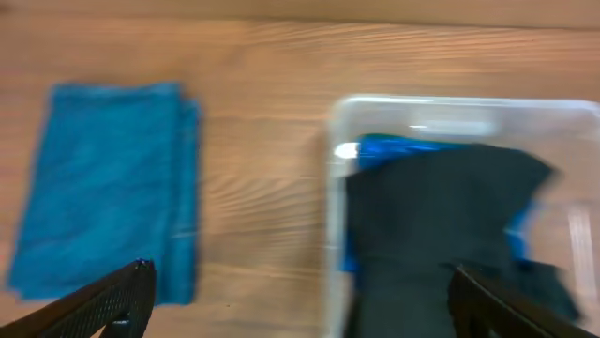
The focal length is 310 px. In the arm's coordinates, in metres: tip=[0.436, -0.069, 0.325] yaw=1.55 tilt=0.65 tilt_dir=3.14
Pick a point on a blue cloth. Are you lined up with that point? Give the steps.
Blue cloth: at (109, 216)
Spot straight below the gripper: (302, 241)
Error right in the image: about -0.247 m
Error up in the image: about 0.030 m
Image right, in the arm's axes = (cos(yaw), sin(yaw)) = (cos(1.55), sin(1.55)) = (0.021, 1.000)
Image up, in the arm's axes = (-sin(yaw), cos(yaw)) = (-1.000, 0.021)
Move = error right * image right + error up * image up = -0.247 * (0.021, 1.000) + 0.030 * (-1.000, 0.021) = (-0.035, -0.246) m
Goal = tip + move = (0.436, -0.069) + (-0.035, -0.246) = (0.401, -0.315) m
Distance to move = sqrt((-0.035)^2 + (-0.246)^2) = 0.248 m
Lined up (within 0.02 m)? 0.248 >= 0.02, so no
